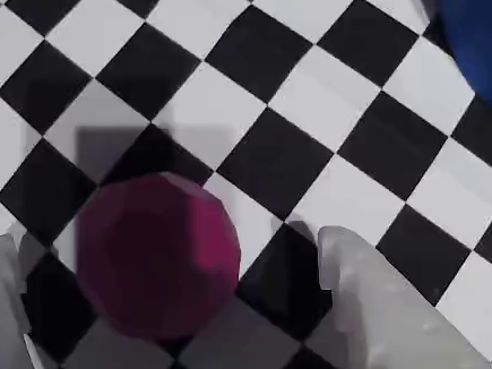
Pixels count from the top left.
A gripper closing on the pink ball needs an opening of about 0.03m.
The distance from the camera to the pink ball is 0.11m.
